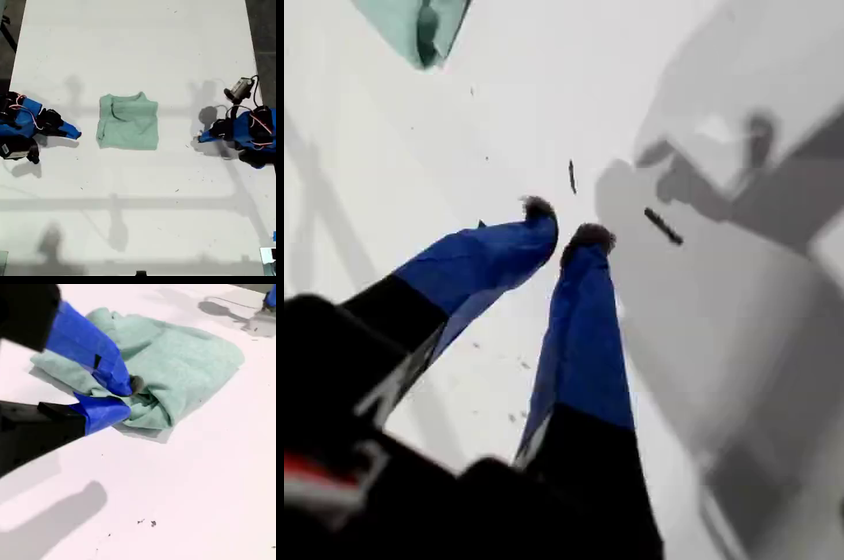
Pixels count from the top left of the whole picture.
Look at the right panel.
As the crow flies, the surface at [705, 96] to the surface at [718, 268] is 4.6 cm.
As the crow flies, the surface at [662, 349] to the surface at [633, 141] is 6.2 cm.
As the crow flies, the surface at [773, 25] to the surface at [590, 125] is 5.9 cm.
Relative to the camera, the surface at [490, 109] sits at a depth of 20.4 cm.
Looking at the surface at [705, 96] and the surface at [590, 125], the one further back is the surface at [590, 125].
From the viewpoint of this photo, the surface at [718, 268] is 15.7 cm away.
